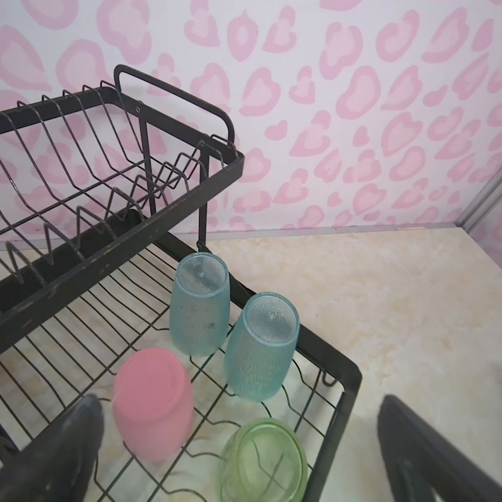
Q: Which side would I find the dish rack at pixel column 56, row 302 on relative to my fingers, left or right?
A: left
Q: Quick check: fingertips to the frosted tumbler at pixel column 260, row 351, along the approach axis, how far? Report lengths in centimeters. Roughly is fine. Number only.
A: 14
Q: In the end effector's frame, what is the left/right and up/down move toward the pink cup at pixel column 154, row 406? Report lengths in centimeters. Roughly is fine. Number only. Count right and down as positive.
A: [-7, 12]
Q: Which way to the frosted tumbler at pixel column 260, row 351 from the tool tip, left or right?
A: right
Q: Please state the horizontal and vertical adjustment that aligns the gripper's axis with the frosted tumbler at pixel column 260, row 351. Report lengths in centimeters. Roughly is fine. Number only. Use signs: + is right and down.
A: [2, 11]
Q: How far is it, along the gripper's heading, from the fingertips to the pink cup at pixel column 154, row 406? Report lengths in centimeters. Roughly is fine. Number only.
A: 9
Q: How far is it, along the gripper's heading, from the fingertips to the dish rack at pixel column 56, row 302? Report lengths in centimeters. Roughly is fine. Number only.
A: 6
